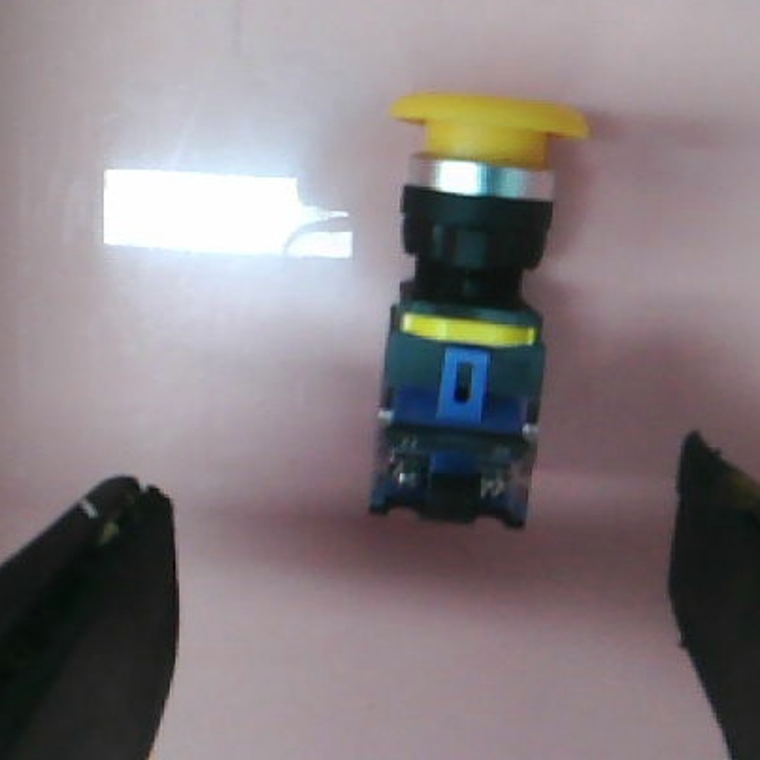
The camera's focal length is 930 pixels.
How far must you still advance to be level with the button @ (466,329)?
A) 5.1 cm
B) 11.0 cm

A) 5.1 cm

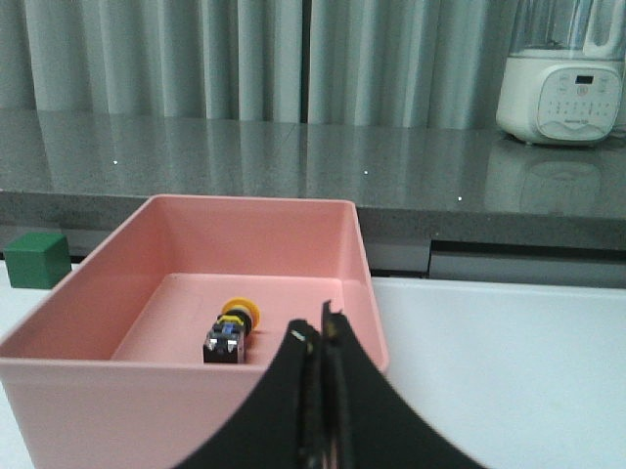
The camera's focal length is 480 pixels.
How far must you still advance to be level with the pink bin @ (177,392)?
A) 3.7 cm
B) 5.7 cm
C) 8.8 cm
D) 13.6 cm

D) 13.6 cm

